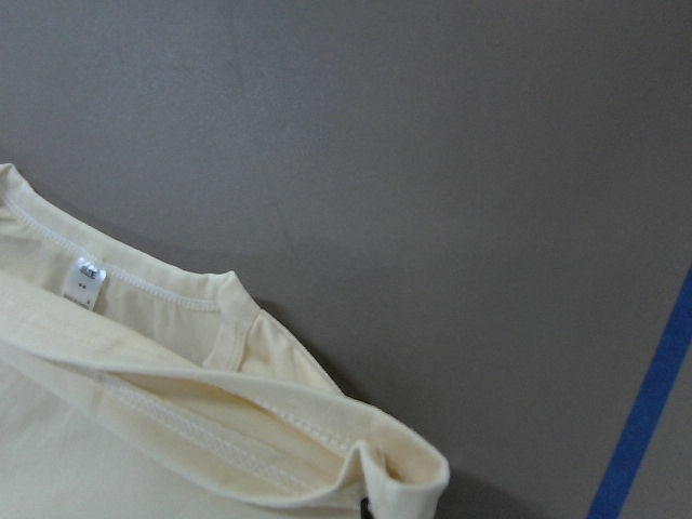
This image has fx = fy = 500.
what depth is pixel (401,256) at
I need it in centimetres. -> 21.6 cm
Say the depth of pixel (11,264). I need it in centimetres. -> 25.3 cm
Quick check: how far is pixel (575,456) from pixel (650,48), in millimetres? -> 168 mm
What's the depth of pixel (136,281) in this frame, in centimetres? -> 23.8 cm
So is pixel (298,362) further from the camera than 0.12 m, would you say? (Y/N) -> Y
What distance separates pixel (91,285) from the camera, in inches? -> 9.6 in
